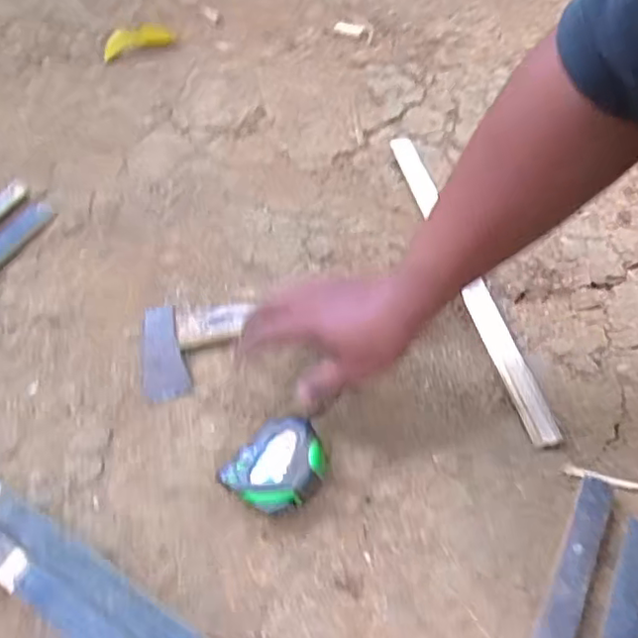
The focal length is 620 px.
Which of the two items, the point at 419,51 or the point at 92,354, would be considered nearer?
the point at 92,354

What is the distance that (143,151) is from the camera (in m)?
0.776

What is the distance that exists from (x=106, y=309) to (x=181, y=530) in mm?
245

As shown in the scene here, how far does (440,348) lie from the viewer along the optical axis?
607 millimetres

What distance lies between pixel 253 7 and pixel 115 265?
53.6 centimetres

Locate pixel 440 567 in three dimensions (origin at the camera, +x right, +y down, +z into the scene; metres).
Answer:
(0.095, 0.194, 0.485)

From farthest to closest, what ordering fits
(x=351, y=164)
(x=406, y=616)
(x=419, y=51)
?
(x=419, y=51) → (x=351, y=164) → (x=406, y=616)

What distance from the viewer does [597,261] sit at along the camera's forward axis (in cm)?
64.6

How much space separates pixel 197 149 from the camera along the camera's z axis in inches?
30.26

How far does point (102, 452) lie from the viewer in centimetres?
56.9

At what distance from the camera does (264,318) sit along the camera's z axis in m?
0.506

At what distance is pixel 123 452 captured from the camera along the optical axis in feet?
1.867

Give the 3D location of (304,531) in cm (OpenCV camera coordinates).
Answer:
(-1.2, 17.6, 51.7)

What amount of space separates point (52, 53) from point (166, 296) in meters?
0.481

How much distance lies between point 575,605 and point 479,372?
216mm

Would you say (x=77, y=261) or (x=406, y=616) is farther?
(x=77, y=261)

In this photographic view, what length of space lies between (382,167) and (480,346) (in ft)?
0.850

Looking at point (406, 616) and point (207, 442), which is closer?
point (406, 616)

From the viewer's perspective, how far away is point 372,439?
1.809 ft

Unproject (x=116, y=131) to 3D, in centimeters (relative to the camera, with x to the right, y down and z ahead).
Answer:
(-26.4, -24.5, 80.6)

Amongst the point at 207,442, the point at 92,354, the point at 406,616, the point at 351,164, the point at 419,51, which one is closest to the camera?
the point at 406,616

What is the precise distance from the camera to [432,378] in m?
0.592

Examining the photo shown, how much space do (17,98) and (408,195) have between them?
57.1 cm
